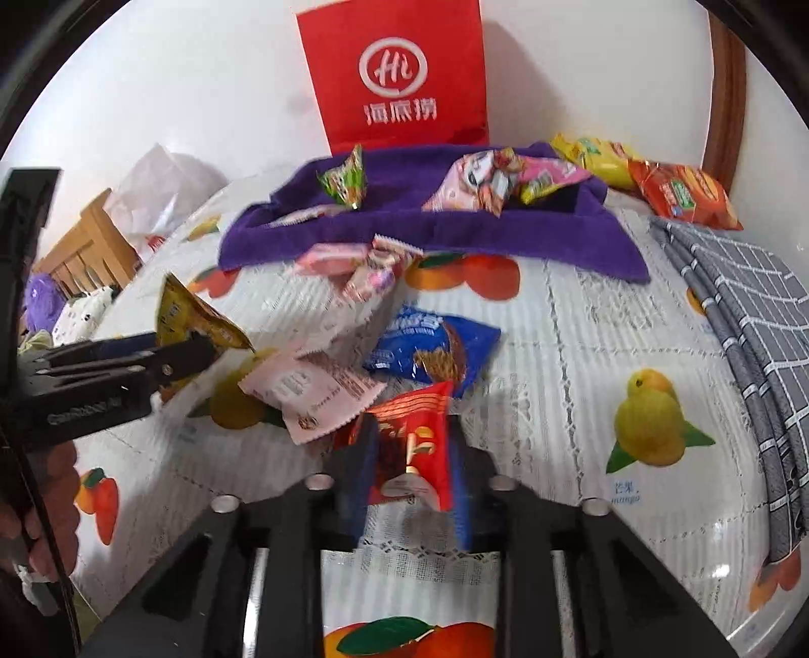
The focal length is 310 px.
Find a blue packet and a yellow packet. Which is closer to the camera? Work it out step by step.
Blue packet: at (430, 350), depth ≈ 16.7 cm
Yellow packet: at (592, 152), depth ≈ 30.3 cm
Compare the depths: 16.7 < 30.3
Closer: blue packet
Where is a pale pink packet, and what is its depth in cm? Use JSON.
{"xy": [309, 395], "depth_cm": 14.9}
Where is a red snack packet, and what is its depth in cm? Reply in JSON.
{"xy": [415, 446], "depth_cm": 10.5}
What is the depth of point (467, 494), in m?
0.073
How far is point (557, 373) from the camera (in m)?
0.163
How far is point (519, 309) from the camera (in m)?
0.197
